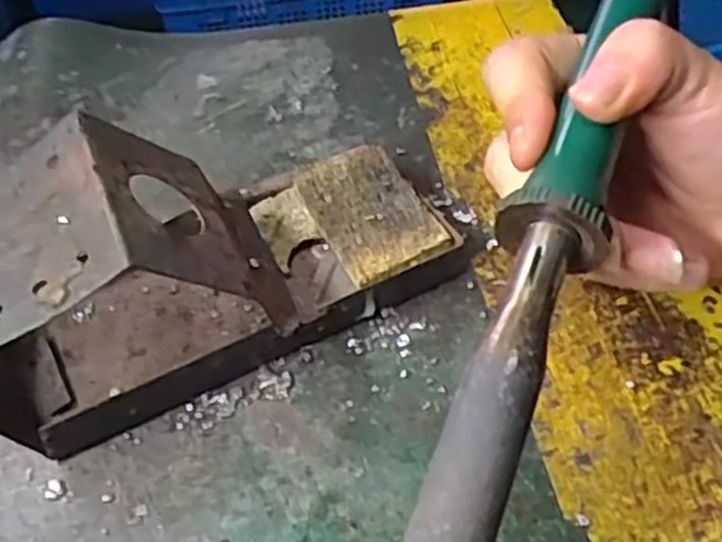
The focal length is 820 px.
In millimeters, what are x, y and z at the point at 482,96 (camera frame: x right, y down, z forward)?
(59, -84, 398)

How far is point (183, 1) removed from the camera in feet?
4.790

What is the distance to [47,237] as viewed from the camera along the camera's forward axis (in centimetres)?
23.7

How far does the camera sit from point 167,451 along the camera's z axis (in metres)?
0.271

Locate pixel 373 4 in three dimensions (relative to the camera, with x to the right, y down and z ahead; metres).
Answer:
(0.022, -0.488, 1.508)

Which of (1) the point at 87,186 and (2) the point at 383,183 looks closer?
(1) the point at 87,186

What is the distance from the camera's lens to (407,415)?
27.4 cm

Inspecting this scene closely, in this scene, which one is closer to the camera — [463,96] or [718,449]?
[718,449]

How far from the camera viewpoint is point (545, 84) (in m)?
0.260

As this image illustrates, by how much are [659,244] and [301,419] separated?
12.7cm

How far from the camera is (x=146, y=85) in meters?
0.426

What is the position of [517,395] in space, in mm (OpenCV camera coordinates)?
(39, 31, 204)

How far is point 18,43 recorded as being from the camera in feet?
1.392

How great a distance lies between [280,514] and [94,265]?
0.304 feet

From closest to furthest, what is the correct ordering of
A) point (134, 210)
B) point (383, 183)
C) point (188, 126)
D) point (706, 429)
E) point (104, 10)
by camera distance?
point (134, 210) < point (706, 429) < point (383, 183) < point (188, 126) < point (104, 10)

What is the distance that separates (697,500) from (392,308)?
120 millimetres

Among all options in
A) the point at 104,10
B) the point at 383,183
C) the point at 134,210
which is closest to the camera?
the point at 134,210

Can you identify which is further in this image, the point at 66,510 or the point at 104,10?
the point at 104,10

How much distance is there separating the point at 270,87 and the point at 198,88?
0.036 m

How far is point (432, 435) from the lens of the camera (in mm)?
269

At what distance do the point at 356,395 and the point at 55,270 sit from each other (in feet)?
0.349

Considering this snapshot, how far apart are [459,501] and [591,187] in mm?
102

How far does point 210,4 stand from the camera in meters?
1.470
